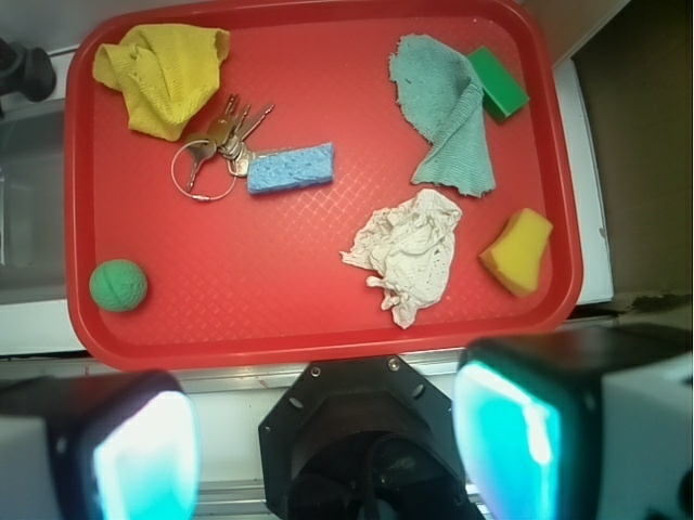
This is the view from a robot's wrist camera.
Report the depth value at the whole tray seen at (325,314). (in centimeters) 28.3
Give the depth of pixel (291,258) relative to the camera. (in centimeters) 28.5
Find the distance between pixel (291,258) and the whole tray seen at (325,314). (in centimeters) 5.2
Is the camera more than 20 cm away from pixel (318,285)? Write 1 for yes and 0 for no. 1
